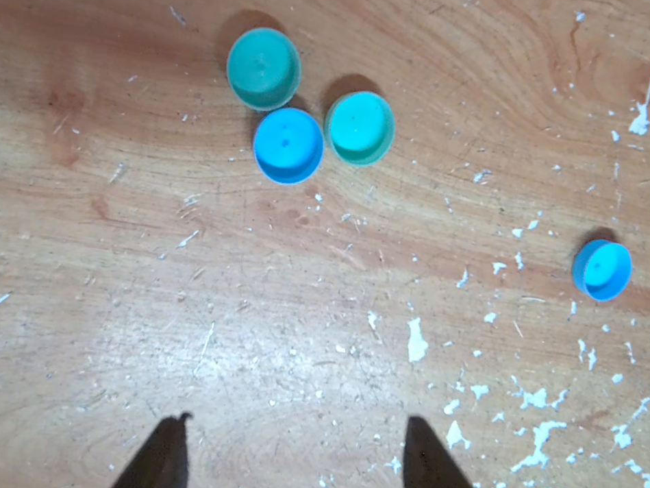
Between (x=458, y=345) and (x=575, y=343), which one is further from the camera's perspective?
(x=575, y=343)

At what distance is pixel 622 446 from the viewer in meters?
0.277

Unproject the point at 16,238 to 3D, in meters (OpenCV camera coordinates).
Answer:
(-0.108, -0.002, 0.154)

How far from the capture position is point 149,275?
172mm

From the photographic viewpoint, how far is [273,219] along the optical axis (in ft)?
0.590

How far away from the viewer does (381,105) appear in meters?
0.174

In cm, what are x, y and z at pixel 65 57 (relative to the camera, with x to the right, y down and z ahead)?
(-8.7, -5.8, 14.1)

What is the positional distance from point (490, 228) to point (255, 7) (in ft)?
0.437

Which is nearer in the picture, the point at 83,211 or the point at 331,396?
the point at 83,211

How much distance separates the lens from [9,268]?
0.511 feet

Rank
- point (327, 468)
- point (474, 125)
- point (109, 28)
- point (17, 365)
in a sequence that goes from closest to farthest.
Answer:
point (109, 28) → point (17, 365) → point (474, 125) → point (327, 468)

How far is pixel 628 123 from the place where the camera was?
0.217m

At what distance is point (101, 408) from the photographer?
0.181 meters

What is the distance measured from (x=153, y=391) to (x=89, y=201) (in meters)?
0.075

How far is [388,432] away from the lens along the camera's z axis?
0.227 metres

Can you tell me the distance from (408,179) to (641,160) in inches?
4.68

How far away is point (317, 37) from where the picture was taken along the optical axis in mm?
164

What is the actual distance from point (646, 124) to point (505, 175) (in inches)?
2.97

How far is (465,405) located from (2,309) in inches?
7.93

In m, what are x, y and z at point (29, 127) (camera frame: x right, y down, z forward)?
(-0.100, -0.037, 0.144)

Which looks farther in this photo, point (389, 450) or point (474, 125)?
point (389, 450)

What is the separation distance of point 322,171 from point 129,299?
0.087m

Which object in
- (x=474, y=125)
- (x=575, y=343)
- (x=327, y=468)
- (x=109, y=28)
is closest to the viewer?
(x=109, y=28)
